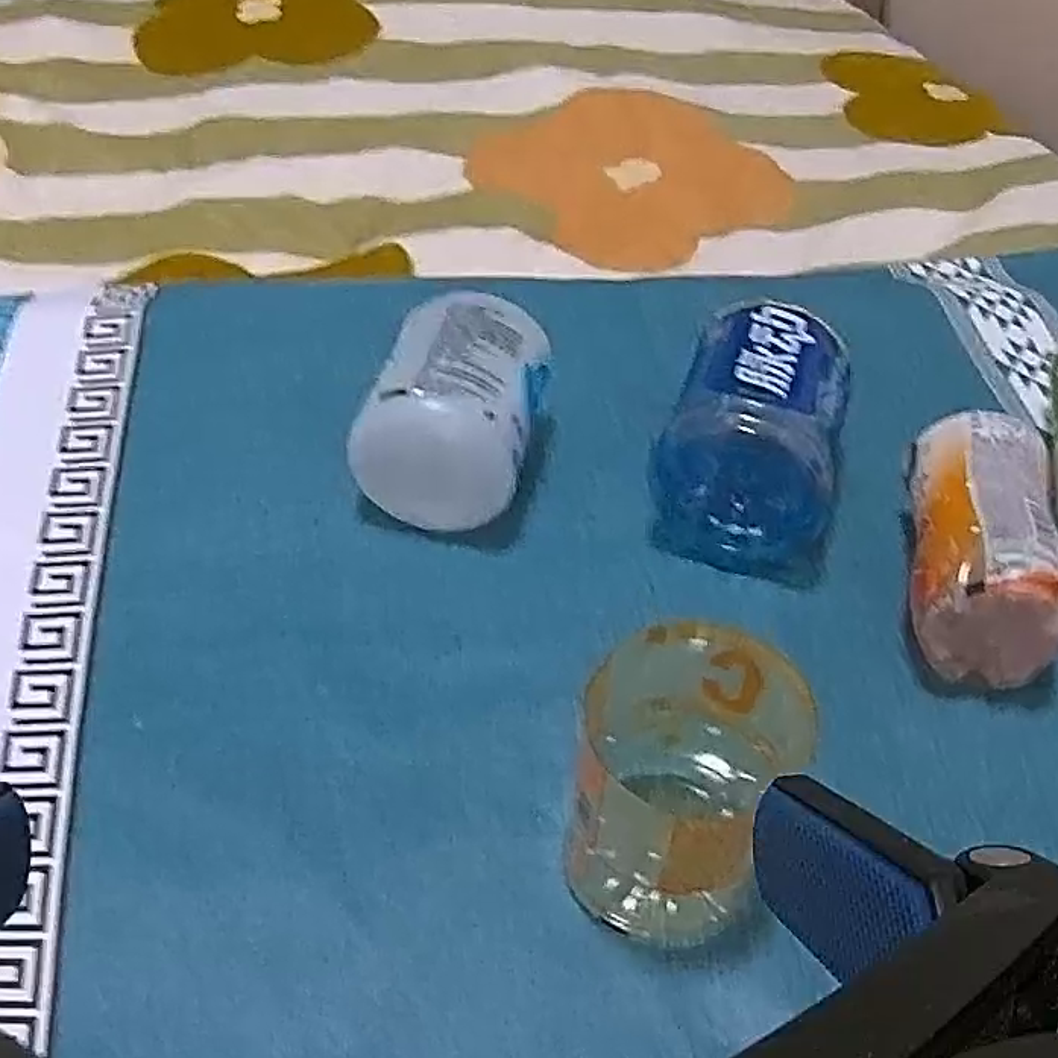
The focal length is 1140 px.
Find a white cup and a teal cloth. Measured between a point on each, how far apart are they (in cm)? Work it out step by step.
White cup: pixel (451, 430), depth ≈ 37.4 cm
Teal cloth: pixel (293, 695), depth ≈ 36.5 cm
Offset across the image ≈ 10.1 cm
Depth offset = 37.4 - 36.5 = 0.9 cm
Distance = √(offset across the image² + depth offset²) = √(10.1² + 0.9²) = 10.1 cm
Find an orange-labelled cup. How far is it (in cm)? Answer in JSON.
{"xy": [988, 548], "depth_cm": 32.9}
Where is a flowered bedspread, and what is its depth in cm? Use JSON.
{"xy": [111, 149], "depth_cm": 96.2}
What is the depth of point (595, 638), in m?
0.38
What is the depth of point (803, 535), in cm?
37.3
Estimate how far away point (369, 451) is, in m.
0.39
